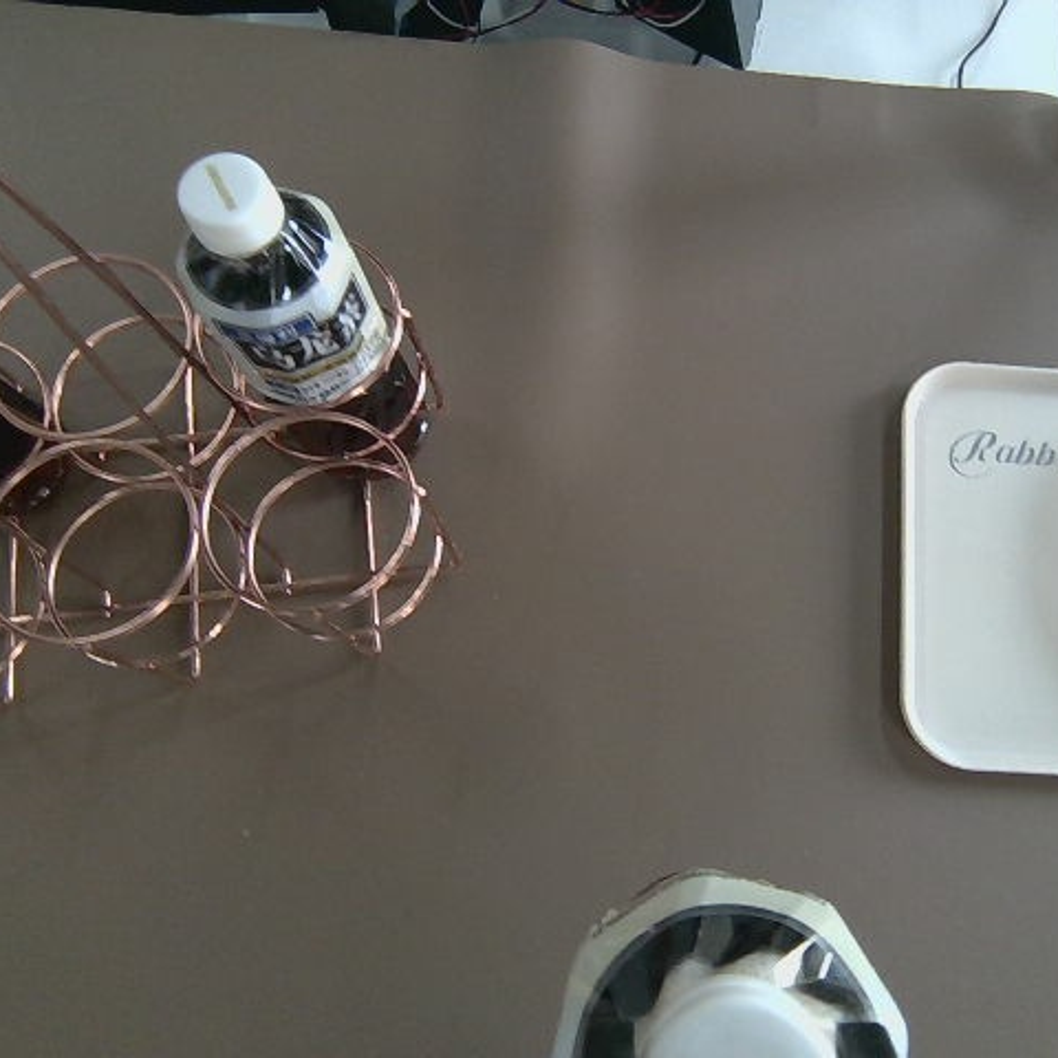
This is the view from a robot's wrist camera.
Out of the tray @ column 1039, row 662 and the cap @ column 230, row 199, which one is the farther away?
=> the tray
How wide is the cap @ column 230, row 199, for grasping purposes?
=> approx. 3.0 cm
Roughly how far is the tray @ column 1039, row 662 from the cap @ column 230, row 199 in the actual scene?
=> approx. 42.5 cm
